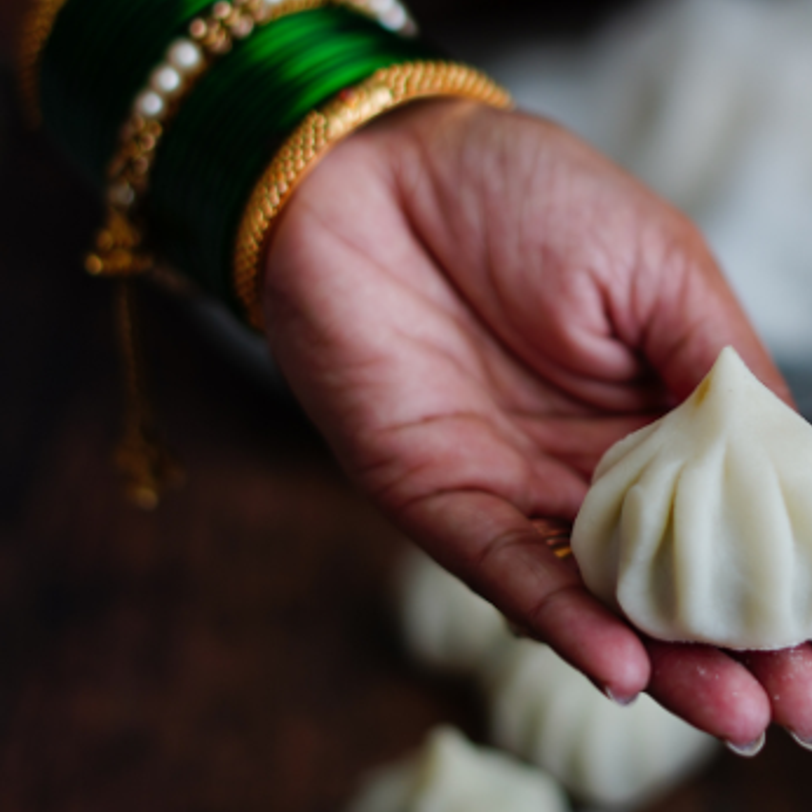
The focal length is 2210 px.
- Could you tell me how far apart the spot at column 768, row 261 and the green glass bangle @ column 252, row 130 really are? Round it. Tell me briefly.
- They're about 19 cm apart.
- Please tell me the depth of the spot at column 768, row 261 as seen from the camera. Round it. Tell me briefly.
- 55 cm.
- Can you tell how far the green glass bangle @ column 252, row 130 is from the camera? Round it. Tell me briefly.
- 39 cm from the camera.
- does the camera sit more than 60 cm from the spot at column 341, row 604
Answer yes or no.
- No
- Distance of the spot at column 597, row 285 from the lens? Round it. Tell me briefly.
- 38 cm, roughly.
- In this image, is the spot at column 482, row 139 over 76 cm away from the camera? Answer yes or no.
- No
